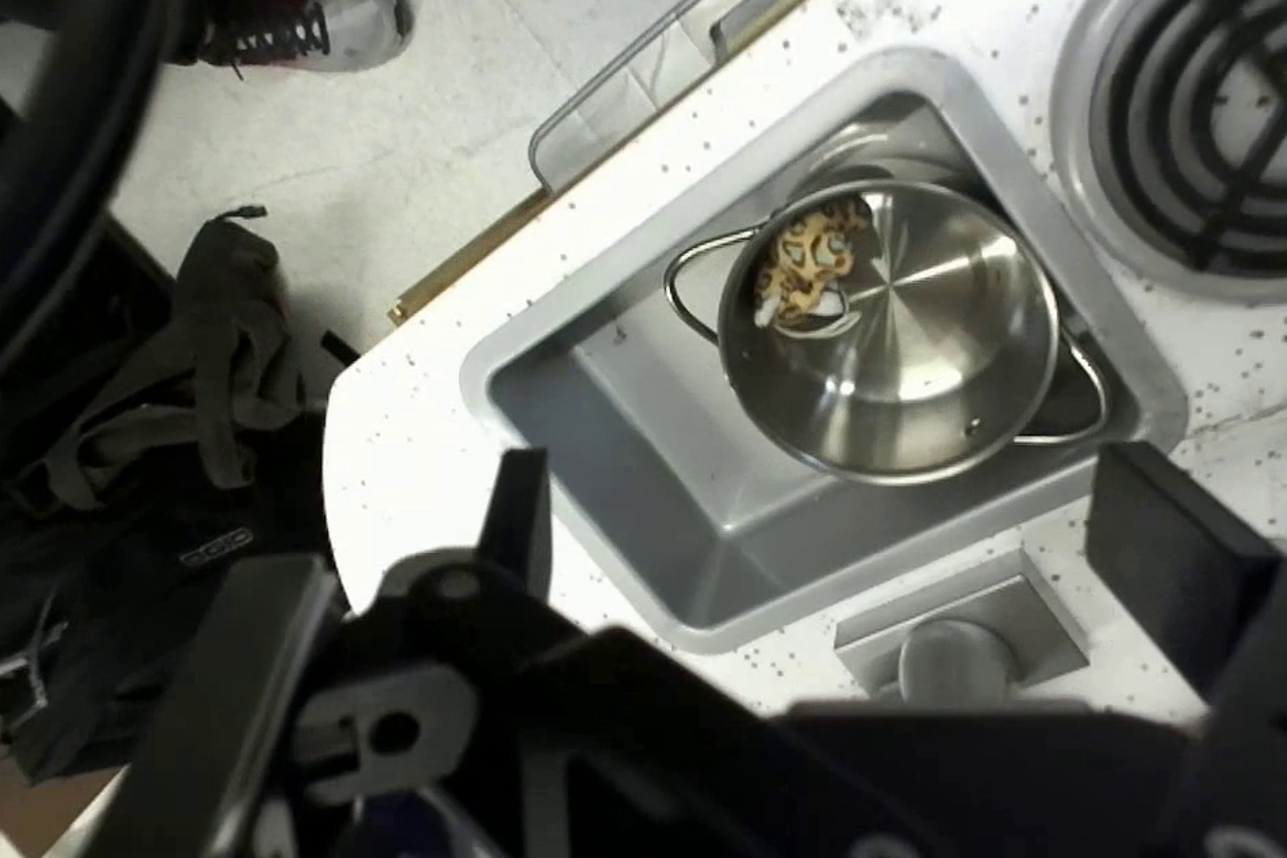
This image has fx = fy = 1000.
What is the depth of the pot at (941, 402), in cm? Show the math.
True span ≈ 13.3 cm
Edges: (719, 322), (1059, 340)
Span in pixels = √((1059 - 719)² + (340 - 322)²) = 340 px
Distance = focal length · true span / span in pixels = 1000 · 13.3 / 340 = 39.1 cm
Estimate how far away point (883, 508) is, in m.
0.456
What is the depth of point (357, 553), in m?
0.528
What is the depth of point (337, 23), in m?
0.943
